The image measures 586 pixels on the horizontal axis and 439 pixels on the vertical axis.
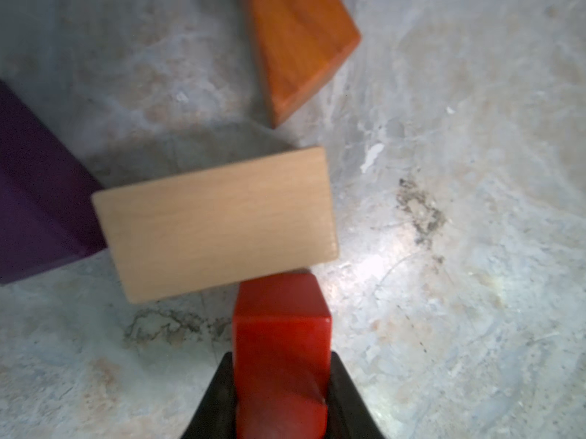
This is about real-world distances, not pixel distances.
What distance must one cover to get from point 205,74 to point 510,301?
15.0 centimetres

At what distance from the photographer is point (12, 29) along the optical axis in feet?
0.234

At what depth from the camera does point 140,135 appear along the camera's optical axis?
0.081 m

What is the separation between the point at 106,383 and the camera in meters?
0.098

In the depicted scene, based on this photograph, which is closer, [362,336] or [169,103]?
[169,103]

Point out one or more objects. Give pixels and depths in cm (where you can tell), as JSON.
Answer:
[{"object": "orange wedge", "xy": [301, 53], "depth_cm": 5.7}, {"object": "plain beige cuboid", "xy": [215, 224]}, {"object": "glossy red block", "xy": [281, 322]}, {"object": "dark purple block", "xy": [8, 171], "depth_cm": 5.8}]

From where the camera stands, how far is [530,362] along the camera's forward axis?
12.1 centimetres

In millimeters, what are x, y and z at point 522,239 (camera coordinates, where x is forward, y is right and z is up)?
(107, 94, -8)

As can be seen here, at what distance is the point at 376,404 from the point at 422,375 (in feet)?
0.080

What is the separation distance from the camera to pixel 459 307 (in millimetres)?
110

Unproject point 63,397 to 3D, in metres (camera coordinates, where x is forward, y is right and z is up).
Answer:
(0.097, -0.097, -0.070)

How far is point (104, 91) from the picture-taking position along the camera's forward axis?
0.078 metres

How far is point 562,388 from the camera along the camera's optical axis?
12.7cm

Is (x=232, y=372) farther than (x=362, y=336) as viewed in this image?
No

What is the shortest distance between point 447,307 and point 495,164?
0.057m

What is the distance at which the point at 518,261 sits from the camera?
10.9 centimetres

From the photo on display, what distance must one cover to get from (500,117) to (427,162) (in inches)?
1.17

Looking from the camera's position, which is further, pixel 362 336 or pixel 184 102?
pixel 362 336
